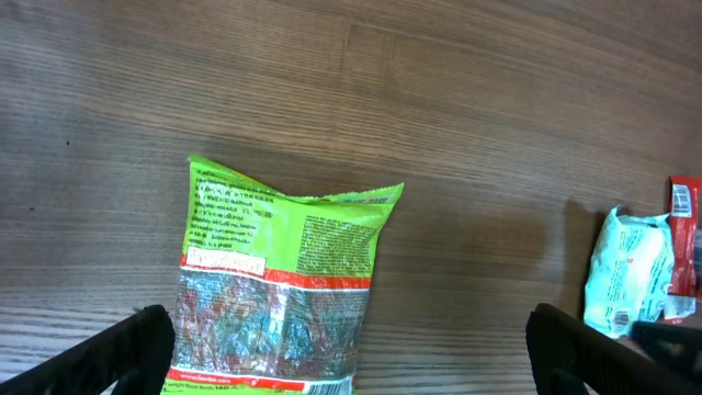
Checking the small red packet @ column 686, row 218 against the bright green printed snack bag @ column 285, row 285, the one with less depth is the bright green printed snack bag.
